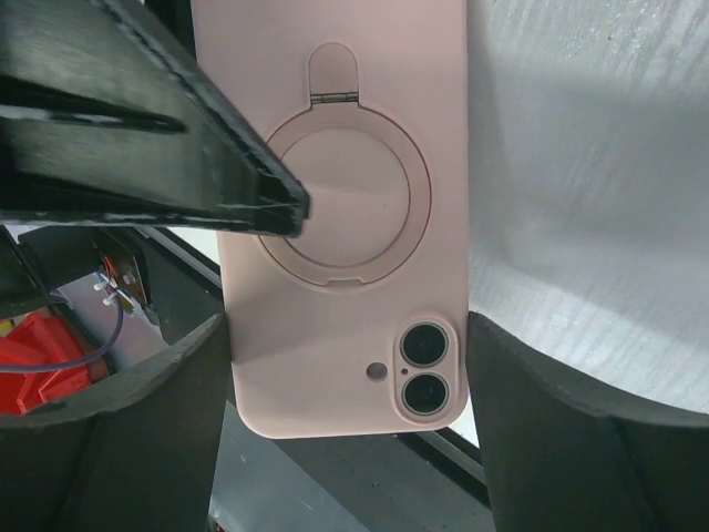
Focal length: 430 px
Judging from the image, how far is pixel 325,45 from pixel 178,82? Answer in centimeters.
approx 5.1 cm

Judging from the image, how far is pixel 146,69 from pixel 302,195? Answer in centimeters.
approx 4.3 cm

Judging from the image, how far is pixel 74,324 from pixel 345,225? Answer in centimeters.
approx 79.0 cm

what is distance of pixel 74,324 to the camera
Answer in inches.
Somewhere near 29.4 in.

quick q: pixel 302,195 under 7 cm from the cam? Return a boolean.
false

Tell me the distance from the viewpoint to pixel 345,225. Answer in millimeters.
Its depth is about 135 mm.

